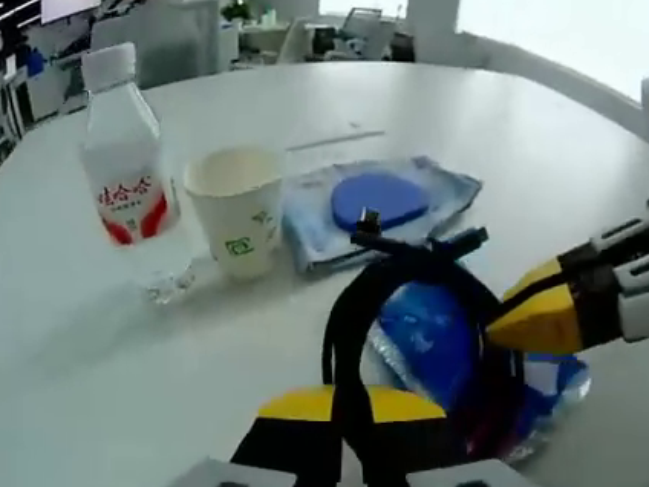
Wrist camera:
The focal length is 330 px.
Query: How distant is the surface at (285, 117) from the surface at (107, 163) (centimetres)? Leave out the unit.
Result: 38.5
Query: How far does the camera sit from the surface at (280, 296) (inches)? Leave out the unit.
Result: 9.2
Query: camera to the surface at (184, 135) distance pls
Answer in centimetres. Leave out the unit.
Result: 45.7
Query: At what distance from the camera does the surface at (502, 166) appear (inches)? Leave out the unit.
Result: 15.0
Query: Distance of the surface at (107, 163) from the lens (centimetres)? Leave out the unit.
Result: 14.5
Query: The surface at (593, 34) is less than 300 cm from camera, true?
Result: yes
